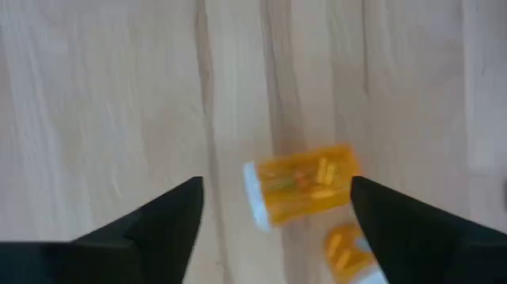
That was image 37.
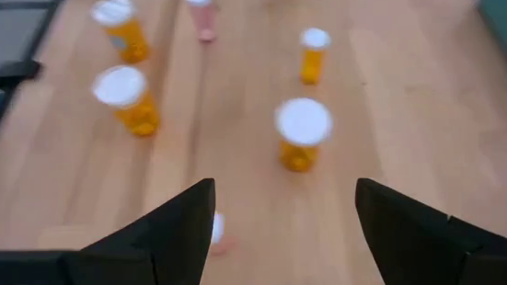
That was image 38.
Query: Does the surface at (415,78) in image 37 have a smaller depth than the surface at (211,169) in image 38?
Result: yes
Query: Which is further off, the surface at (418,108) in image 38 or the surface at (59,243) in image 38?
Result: surface at (418,108) in image 38
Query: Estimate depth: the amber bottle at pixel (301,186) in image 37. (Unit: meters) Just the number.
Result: 0.173
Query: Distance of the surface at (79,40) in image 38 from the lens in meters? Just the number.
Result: 0.411
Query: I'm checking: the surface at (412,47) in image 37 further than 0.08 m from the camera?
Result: yes
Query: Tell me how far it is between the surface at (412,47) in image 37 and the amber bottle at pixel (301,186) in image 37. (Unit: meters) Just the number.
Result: 0.126
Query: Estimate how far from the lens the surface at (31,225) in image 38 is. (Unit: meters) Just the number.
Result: 0.285
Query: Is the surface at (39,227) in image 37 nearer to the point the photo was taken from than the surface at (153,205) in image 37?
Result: no
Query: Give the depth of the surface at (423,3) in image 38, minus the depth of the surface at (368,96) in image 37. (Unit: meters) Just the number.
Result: 0.228
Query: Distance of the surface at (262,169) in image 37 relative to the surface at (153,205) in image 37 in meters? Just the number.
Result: 0.107
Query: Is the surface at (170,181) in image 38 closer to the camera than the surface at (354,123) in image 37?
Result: no
